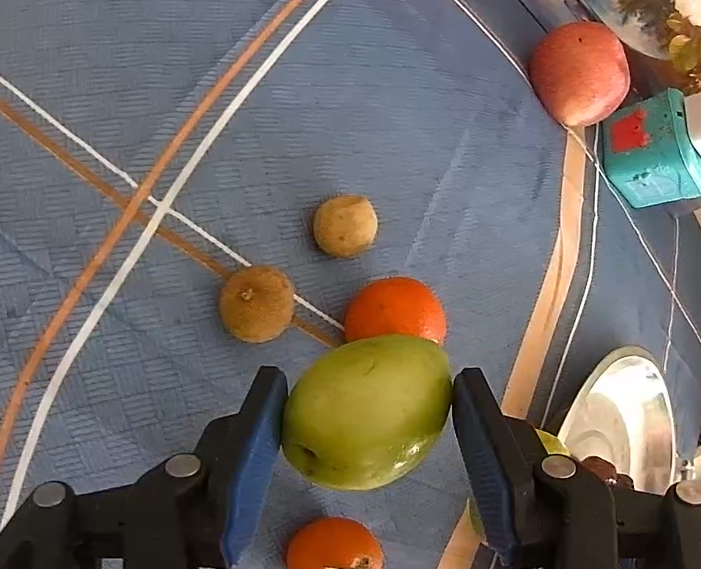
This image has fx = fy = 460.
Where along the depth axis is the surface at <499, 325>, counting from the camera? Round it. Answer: Approximately 23cm.
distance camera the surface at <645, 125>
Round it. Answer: Maybe 30cm.
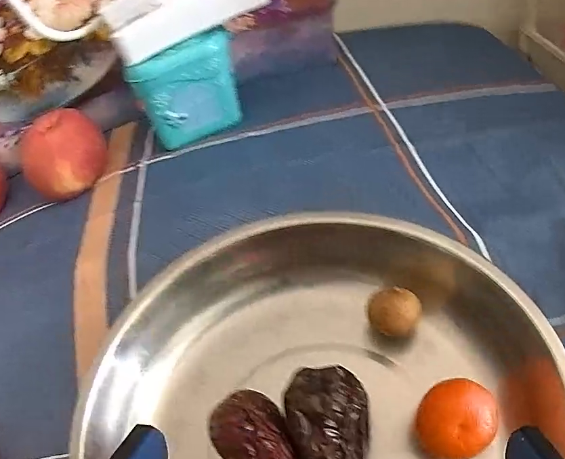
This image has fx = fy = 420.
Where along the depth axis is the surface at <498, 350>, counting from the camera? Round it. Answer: Approximately 17cm.
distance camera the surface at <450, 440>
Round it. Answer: Maybe 14cm.
